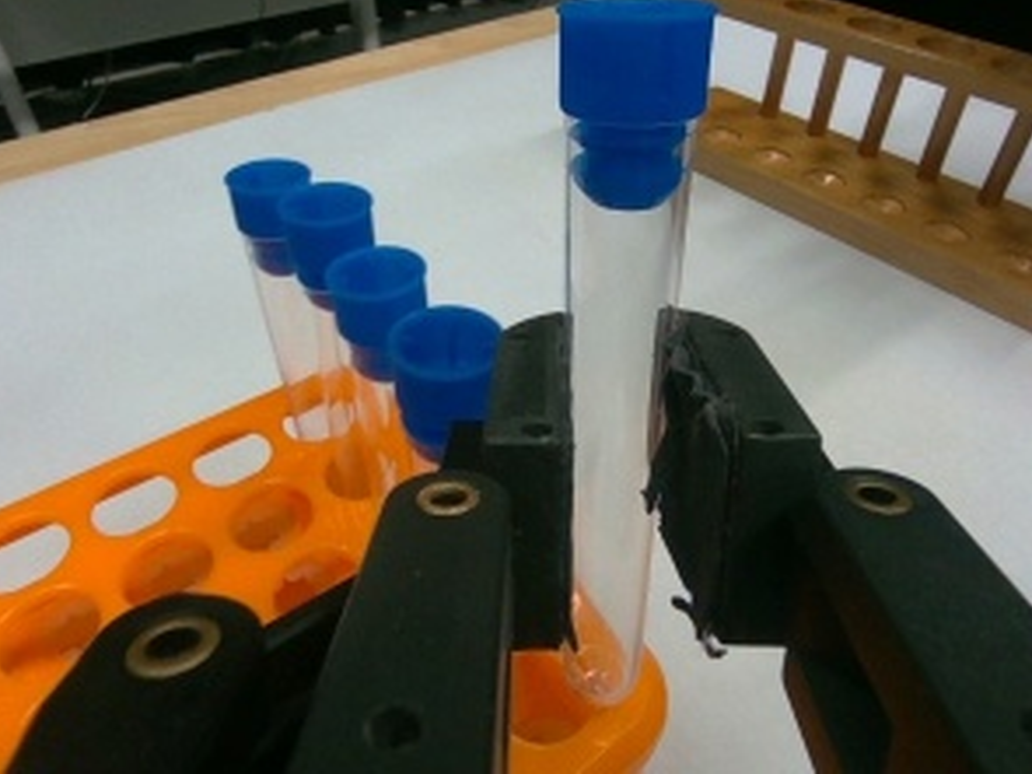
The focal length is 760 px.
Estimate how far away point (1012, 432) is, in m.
0.257
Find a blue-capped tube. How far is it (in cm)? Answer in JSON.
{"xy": [634, 40], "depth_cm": 6.6}
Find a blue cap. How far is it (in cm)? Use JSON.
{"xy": [446, 337], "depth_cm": 9.4}
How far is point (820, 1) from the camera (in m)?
0.327
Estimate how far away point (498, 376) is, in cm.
8.7
